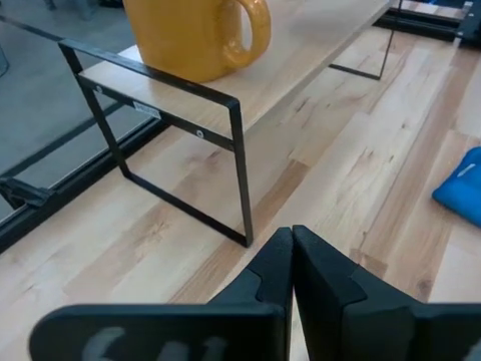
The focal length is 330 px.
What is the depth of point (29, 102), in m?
2.101
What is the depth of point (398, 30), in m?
0.704
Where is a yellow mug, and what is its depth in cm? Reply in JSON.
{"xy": [186, 30], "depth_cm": 25.9}
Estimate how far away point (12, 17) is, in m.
3.093
